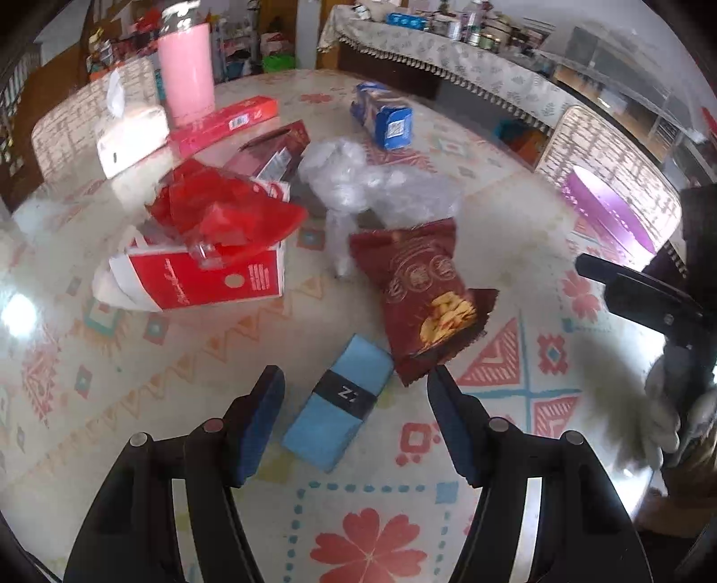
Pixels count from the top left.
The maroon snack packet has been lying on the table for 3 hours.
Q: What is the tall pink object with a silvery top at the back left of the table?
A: A bottle
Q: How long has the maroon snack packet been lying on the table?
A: It has been lying there for 3 hours.
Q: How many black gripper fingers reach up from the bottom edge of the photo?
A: Two
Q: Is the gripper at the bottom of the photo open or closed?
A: Open
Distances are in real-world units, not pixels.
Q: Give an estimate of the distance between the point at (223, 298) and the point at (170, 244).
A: 4.5 centimetres
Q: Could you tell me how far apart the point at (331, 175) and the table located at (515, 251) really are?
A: 15.8 centimetres
